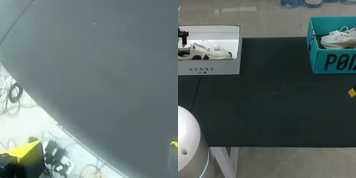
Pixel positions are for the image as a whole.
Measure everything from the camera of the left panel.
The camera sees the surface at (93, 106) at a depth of 39 cm.
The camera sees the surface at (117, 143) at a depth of 35 cm.
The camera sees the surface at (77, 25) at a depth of 49 cm.
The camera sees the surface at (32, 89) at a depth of 49 cm.
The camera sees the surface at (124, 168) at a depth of 33 cm.
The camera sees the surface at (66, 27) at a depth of 51 cm.
